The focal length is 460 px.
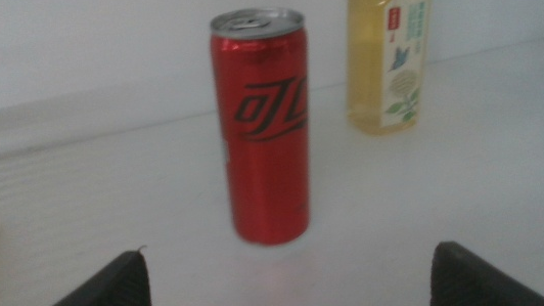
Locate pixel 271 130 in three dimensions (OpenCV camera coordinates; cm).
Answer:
(0.0, -1.3, 26.4)

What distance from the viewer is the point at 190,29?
0.489 meters

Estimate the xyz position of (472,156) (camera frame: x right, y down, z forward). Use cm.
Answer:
(17.6, 0.3, 40.6)

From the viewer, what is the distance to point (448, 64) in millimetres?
602

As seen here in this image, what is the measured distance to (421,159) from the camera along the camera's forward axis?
40.8 centimetres

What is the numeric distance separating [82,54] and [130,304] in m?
0.412

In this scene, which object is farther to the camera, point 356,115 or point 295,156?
point 356,115

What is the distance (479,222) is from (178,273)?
21.2 cm

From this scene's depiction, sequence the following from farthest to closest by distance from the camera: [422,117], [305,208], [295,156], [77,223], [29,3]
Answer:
[422,117] → [29,3] → [77,223] → [305,208] → [295,156]

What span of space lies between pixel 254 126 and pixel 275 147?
19 millimetres

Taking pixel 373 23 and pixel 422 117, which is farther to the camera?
pixel 422 117

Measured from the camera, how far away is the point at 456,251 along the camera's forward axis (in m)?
0.110

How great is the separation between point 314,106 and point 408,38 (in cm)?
14.8

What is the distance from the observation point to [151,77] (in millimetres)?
498

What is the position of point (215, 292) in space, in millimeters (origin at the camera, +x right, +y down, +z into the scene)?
(-36, 88, 291)

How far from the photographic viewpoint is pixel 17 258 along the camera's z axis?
0.335 meters

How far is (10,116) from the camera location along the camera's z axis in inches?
18.27

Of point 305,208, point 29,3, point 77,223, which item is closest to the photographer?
point 305,208

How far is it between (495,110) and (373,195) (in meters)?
0.205

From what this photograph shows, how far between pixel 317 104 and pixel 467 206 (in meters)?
0.228

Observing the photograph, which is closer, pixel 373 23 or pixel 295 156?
pixel 295 156

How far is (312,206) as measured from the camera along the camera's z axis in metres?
0.361

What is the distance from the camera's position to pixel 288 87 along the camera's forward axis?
25.2 cm
